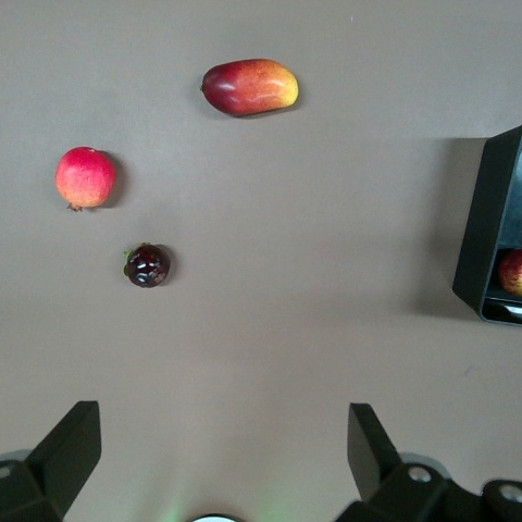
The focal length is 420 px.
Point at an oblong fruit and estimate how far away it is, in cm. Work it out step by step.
Location: (243, 87)
Edges: (203, 94), (295, 79)
Apparent span = sqrt((295 - 203)^2 + (94 - 79)^2) = 93 px
Actual span: about 11.8 cm
Distance = focal length * actual span / apparent span = 420 * 11.8 / 93 = 53.3 cm
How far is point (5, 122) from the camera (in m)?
0.59
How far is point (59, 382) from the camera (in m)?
0.67
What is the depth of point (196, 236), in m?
0.61
